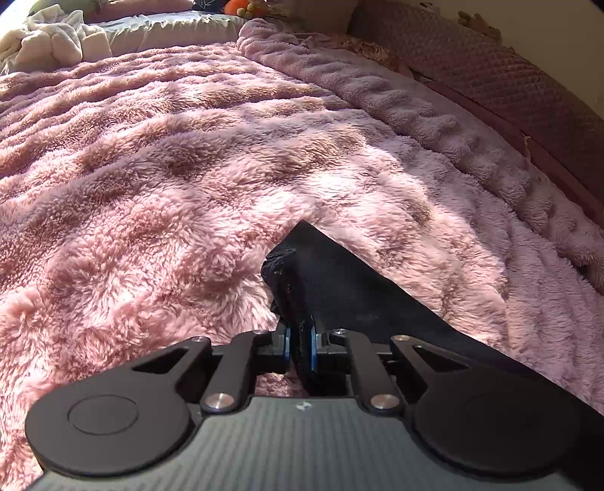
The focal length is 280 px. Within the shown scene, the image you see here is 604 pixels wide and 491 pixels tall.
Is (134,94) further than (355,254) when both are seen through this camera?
Yes

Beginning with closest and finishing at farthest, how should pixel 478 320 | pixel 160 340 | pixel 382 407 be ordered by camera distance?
pixel 382 407
pixel 160 340
pixel 478 320

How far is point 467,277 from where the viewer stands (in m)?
0.236

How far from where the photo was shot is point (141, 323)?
0.444 ft

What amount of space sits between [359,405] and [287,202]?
195mm

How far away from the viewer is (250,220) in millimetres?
212

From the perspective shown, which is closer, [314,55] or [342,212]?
[342,212]

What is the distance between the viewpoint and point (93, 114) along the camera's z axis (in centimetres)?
26.3

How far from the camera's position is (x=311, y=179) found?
0.927 feet

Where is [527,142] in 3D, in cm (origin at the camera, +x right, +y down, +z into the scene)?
(111.1, -54.1, 98.2)

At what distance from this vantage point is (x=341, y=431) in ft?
0.164

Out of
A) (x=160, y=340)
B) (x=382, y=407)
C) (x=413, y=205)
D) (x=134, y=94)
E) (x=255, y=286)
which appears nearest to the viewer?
(x=382, y=407)

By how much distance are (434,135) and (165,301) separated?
516 millimetres

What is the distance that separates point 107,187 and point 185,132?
0.399 feet

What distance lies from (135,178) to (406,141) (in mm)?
437

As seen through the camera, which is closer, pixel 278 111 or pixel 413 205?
pixel 413 205

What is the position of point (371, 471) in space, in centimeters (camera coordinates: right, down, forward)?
(1.2, 4.0, 3.8)

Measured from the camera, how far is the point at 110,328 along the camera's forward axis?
0.127m

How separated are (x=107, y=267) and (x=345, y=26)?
193.6 cm

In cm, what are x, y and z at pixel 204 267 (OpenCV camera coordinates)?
(-6.2, 1.0, 16.9)

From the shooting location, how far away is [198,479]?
0.035 meters

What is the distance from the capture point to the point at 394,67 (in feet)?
3.648

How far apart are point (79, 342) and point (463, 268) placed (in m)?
0.313
